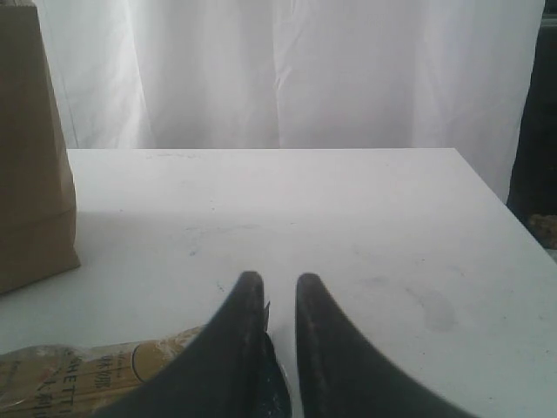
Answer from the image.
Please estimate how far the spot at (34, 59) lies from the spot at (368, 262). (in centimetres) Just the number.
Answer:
36.4
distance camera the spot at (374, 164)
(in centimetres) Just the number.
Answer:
68.5
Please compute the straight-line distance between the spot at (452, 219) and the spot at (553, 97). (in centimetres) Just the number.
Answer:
50.6
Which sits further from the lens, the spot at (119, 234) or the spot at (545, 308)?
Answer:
spot at (119, 234)
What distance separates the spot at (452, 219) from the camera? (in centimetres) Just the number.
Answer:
53.4
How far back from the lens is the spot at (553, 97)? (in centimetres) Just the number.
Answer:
85.4
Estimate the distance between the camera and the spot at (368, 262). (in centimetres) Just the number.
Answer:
46.2
